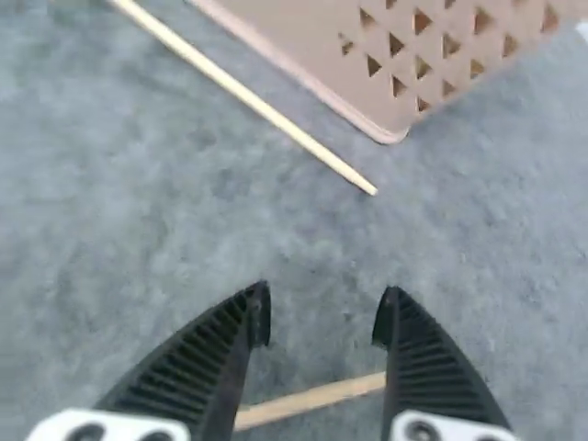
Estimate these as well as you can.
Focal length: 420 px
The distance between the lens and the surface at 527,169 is 9.9 in.
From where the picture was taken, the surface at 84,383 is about 5.4 in away.
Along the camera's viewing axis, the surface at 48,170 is 5.9 in out.
